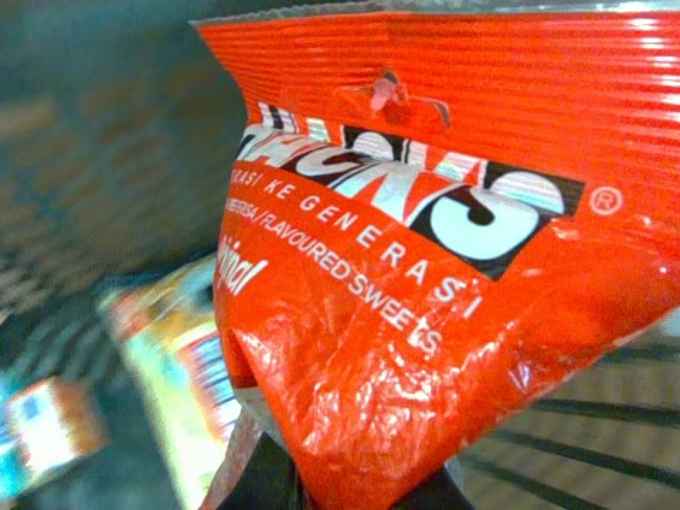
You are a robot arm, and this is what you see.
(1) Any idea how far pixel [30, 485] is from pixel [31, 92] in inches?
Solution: 9.4 inches
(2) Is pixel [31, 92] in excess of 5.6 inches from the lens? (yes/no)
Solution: yes
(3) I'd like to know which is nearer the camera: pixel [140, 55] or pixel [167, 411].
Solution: pixel [140, 55]
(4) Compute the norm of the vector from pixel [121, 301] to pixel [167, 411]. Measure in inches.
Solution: 3.7 inches
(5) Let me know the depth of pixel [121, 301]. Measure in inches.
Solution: 14.3 inches
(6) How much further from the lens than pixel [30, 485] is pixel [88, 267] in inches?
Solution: 1.9 inches
